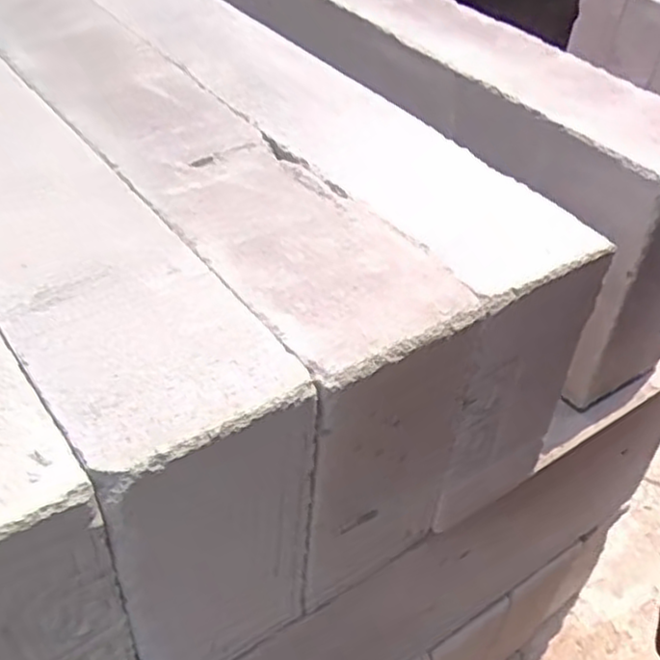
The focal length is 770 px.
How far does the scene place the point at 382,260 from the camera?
394mm

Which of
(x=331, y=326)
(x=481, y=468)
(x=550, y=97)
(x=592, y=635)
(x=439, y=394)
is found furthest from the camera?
(x=592, y=635)

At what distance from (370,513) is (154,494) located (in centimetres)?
16.2

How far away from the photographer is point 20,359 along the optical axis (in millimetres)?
325

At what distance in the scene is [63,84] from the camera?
1.733 feet

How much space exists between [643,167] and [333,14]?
0.311m

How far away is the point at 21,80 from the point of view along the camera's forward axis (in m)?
0.525

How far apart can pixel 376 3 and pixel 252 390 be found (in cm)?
45.9

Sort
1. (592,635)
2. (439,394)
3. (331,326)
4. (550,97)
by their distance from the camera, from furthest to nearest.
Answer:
(592,635)
(550,97)
(439,394)
(331,326)

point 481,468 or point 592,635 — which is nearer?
point 481,468

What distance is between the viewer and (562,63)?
0.594 m

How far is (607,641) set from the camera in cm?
90.7

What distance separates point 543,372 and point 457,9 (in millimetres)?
373

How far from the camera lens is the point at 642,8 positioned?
1.430 m

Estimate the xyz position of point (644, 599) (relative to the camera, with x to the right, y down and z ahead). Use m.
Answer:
(0.387, 0.333, 0.951)

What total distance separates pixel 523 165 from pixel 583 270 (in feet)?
0.458

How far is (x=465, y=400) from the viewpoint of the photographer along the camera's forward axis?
1.368 feet

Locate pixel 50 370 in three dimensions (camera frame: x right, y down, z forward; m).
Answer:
(-0.115, 0.017, 0.318)

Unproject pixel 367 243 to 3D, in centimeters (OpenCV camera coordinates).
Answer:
(2.0, -4.5, 40.6)

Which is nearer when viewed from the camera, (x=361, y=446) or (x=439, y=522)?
(x=361, y=446)

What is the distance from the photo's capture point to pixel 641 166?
0.481 meters

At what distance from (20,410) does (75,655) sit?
0.113 m

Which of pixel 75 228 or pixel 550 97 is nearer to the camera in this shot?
pixel 75 228
